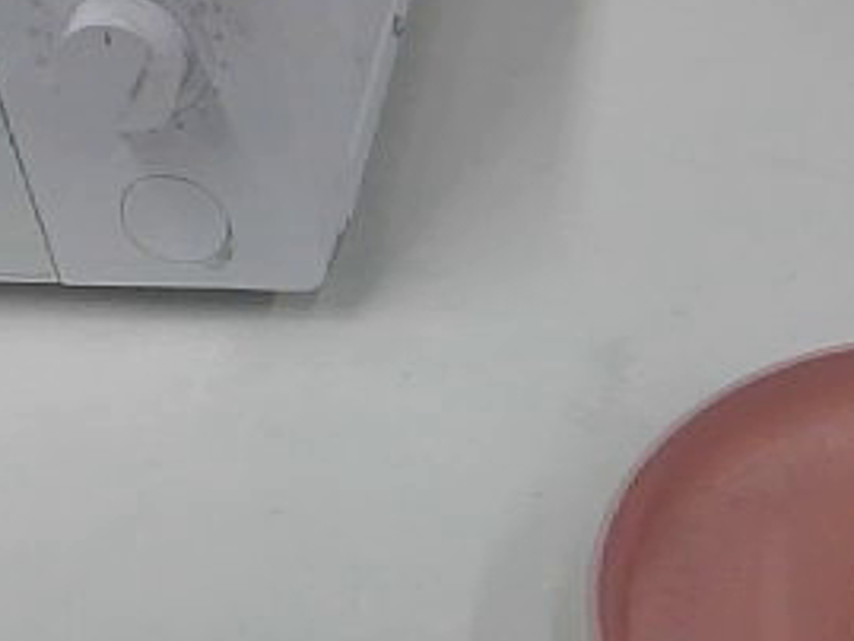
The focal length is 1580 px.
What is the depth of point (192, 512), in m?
0.480
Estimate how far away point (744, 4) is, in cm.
65.9
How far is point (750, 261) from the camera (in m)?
0.546
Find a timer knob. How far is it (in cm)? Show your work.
Position in the image: (122, 55)
Edges: (60, 53), (195, 70)
Size in pixels = √((195 - 60)² + (70 - 53)²) = 136 px
Real size ≈ 3.7 cm
Depth = focal length × real size / size in pixels = 1580 × 3.7 / 136 = 43.0 cm
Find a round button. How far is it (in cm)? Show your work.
Position in the image: (179, 217)
Edges: (125, 218), (226, 218)
Size in pixels = 226 - 125 = 101 px
Real size ≈ 3.3 cm
Depth = focal length × real size / size in pixels = 1580 × 3.3 / 101 = 51.6 cm
